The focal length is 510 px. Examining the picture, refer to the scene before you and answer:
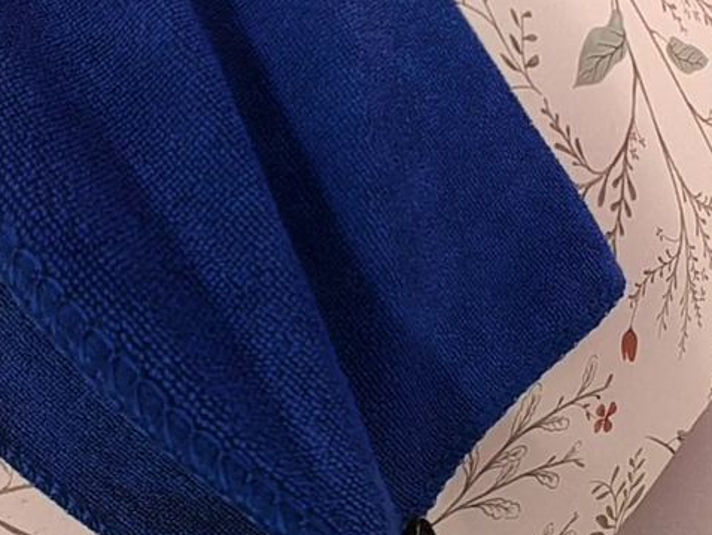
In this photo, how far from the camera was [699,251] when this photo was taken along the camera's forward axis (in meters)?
0.167

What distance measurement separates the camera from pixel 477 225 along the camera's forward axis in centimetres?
11.9

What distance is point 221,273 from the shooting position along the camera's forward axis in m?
0.092

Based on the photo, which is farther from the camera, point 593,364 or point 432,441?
point 593,364

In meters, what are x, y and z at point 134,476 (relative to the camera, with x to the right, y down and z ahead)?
(-0.050, 0.046, 0.100)

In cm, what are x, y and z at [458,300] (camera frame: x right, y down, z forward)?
(2.4, 0.8, 11.8)

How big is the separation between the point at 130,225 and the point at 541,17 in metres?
0.126

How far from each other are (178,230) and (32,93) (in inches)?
1.55

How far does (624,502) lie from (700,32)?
19.6 cm

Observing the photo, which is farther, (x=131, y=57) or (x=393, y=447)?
(x=393, y=447)

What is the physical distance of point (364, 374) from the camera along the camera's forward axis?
10.9cm

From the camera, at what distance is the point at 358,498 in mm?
84

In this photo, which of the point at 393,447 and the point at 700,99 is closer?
the point at 393,447

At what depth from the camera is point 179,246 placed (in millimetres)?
89

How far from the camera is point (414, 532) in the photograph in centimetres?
8.3

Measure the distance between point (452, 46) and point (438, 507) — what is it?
124 millimetres

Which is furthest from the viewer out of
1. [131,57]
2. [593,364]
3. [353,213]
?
[593,364]

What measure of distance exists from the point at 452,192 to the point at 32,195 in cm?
8.9

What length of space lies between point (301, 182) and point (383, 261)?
0.025 meters

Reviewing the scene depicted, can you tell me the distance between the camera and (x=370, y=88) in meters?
0.108

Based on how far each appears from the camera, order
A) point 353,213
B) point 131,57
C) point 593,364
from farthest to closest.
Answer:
point 593,364 > point 353,213 > point 131,57

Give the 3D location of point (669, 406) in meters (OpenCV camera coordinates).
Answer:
(0.123, 0.054, 0.168)

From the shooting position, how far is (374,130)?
0.109 metres
